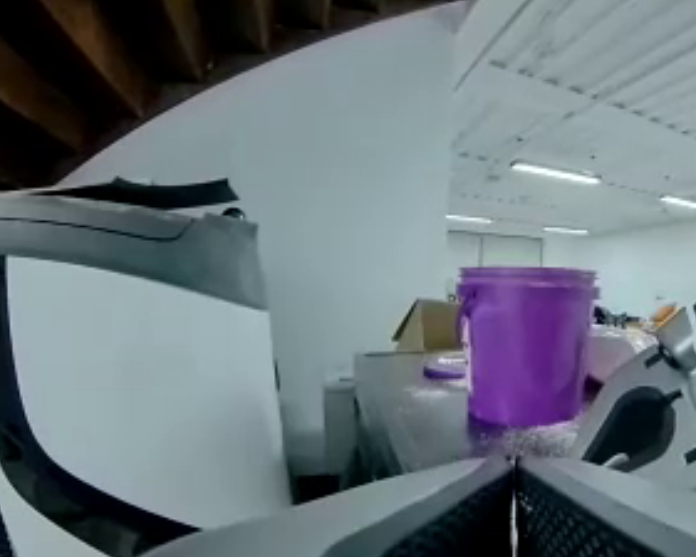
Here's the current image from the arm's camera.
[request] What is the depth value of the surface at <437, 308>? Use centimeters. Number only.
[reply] 126.3
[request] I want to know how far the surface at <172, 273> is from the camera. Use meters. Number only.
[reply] 0.388
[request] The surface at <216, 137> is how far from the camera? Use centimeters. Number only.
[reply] 166.0
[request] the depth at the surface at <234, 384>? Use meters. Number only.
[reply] 0.425
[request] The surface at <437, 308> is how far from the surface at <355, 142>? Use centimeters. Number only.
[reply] 94.3
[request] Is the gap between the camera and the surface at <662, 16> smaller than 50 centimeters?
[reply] nope
